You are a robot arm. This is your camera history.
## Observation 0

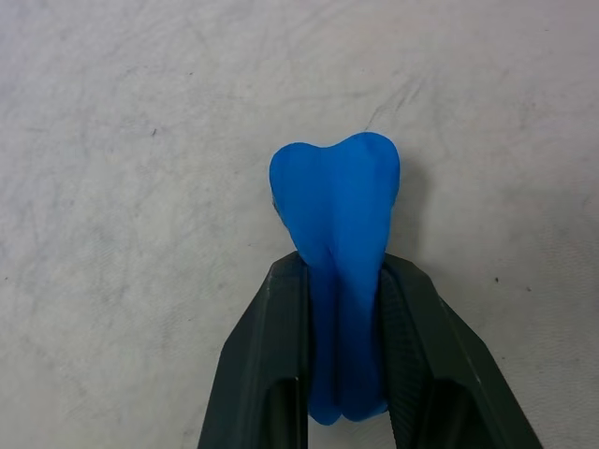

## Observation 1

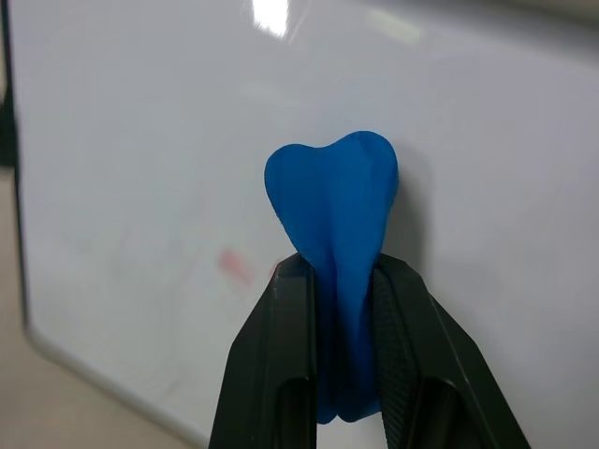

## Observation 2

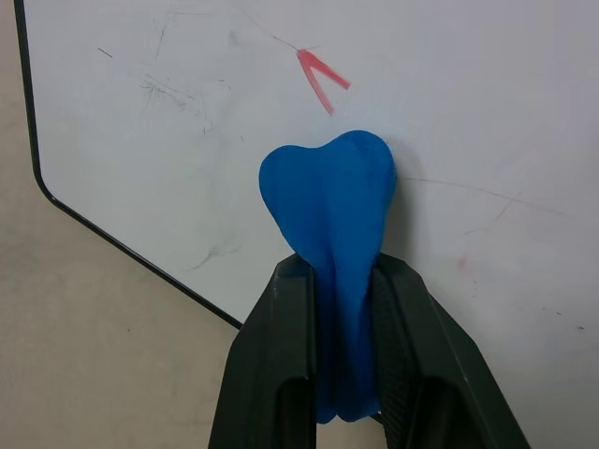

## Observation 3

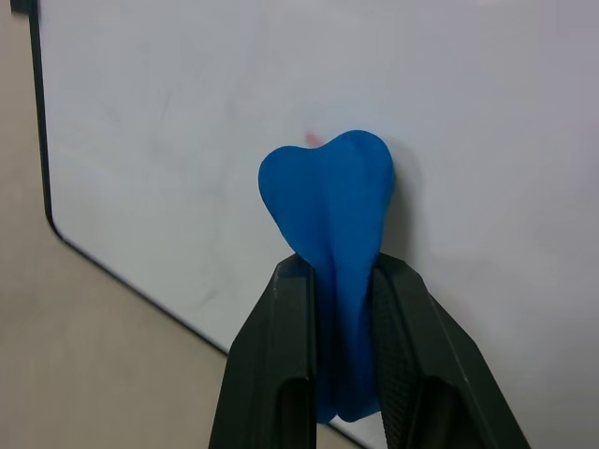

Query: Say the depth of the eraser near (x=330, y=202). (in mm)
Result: From the viewpoint of this photo, the eraser near (x=330, y=202) is 90 millimeters away.
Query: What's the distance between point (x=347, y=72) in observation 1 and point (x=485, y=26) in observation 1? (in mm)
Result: distance from point (x=347, y=72) in observation 1 to point (x=485, y=26) in observation 1 is roughly 37 millimeters
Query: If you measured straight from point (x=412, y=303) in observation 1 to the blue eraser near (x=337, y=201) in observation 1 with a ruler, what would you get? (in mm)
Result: Measured point to point, point (x=412, y=303) in observation 1 and the blue eraser near (x=337, y=201) in observation 1 are 32 millimeters apart.
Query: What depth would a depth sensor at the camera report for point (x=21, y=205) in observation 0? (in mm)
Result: Point (x=21, y=205) in observation 0 is at a depth of 130 millimeters.
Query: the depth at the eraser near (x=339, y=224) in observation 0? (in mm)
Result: The depth of the eraser near (x=339, y=224) in observation 0 is 88 millimeters.
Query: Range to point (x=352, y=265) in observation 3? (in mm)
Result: Point (x=352, y=265) in observation 3 sits 81 millimeters from the camera.
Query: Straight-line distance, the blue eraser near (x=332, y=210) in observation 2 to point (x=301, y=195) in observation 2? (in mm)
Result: The straight-line distance between the blue eraser near (x=332, y=210) in observation 2 and point (x=301, y=195) in observation 2 is 9 millimeters.
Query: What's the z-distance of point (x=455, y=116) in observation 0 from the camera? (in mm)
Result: Point (x=455, y=116) in observation 0 sits 118 millimeters from the camera.
